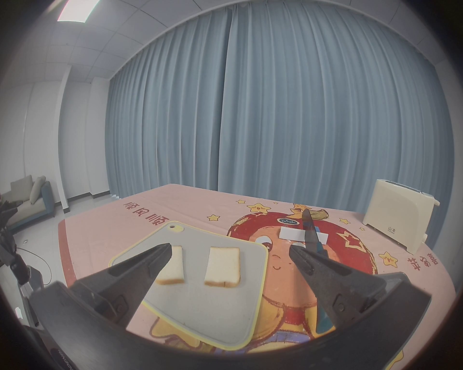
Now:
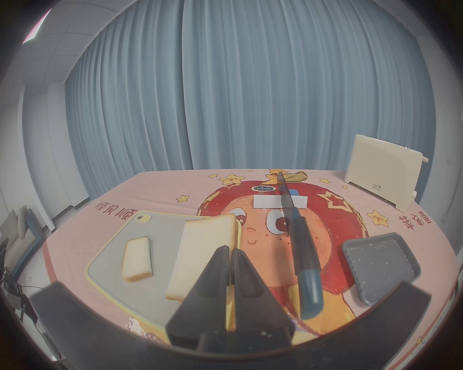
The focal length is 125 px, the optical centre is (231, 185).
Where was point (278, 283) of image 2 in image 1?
[297, 304]
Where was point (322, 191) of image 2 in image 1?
[340, 231]
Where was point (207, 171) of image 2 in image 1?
[236, 196]
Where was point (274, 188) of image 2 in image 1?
[298, 223]
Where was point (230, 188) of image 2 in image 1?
[257, 217]
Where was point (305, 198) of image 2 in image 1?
[326, 235]
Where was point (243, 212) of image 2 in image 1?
[270, 240]
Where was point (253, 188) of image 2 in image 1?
[279, 219]
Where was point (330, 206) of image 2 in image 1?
[347, 245]
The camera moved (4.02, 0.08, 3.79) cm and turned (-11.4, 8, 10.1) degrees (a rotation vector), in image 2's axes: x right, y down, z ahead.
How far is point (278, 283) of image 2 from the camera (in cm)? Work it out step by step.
In image 1: (297, 304)
Lens distortion: too large to triangulate
Estimated depth ~ 12.3 cm
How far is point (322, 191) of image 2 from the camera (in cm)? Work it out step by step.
In image 1: (340, 231)
Lens distortion: too large to triangulate
Estimated depth ~ 29.5 cm
